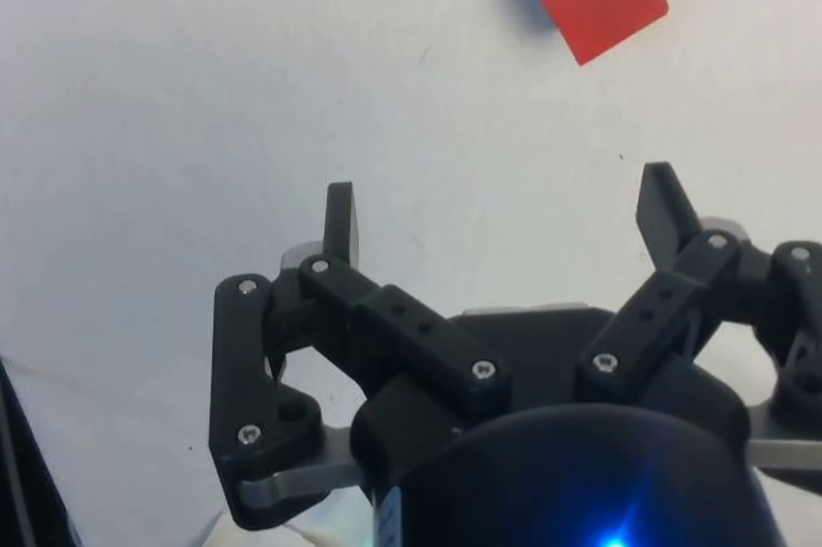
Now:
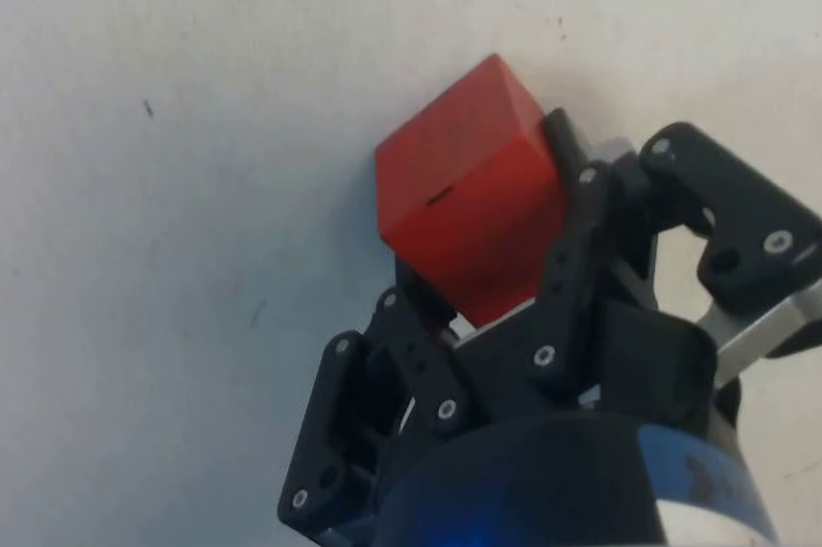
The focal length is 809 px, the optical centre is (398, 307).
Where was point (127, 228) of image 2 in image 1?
out of view
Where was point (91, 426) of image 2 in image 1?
[288, 128]
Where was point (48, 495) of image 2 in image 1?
[240, 183]
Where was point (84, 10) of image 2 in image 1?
out of view
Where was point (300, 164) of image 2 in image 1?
out of view
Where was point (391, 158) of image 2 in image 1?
out of view
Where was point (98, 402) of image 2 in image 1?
[299, 108]
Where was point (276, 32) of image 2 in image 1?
out of view
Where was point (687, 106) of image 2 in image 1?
out of view
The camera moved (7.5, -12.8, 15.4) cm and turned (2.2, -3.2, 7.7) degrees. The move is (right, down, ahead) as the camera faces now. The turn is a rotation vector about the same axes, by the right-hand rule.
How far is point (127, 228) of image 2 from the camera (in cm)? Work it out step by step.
Match in image 1: out of view, so can't triangulate
Estimated depth ~ 27.7 cm
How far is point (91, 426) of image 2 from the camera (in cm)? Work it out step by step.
Match in image 1: (288, 128)
Lens distortion: small
Corrected for the turn = (288, 128) rotated by (-2.2, 3.2, -7.7) degrees = (314, 174)
Disparity in y = 174 - 426 = -252 px
Pixels from centre = 174 - 307 = -133 px
Depth = (focal length * move down - pixels from centre * move ahead) / disparity = (809 * (-12.8) - (-133) * 15.4) / (-252) = (-10355.2 - (-2048.2)) / (-252) = -8307 / (-252) = 33.0 cm
